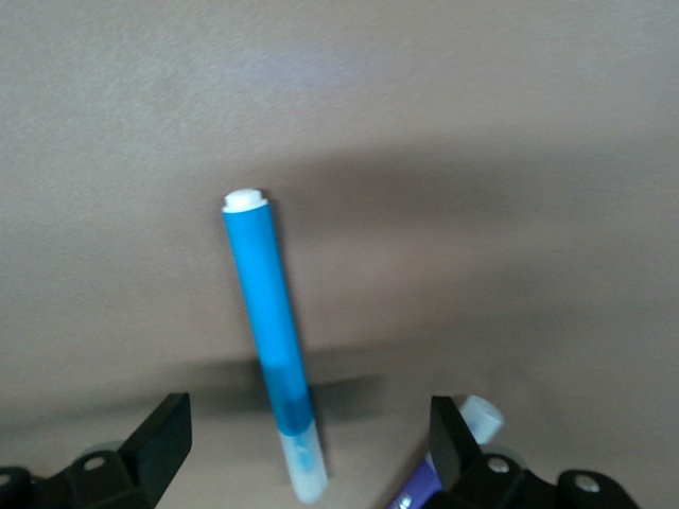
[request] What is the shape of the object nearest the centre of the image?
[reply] A long, slender cylinder
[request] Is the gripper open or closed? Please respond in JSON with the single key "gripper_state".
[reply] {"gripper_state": "open"}
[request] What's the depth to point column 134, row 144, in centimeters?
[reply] ~14.3 cm.
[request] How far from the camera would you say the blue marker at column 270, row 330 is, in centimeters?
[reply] ~15.3 cm.
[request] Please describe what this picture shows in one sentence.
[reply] The picture shows a blue marker with a white end lying on a plain greyish-beige surface, with a partly hidden purple marker near the black gripper fingers at the bottom edge.
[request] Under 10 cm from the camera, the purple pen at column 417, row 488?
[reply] No.
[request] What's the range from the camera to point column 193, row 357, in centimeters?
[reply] ~16.6 cm.
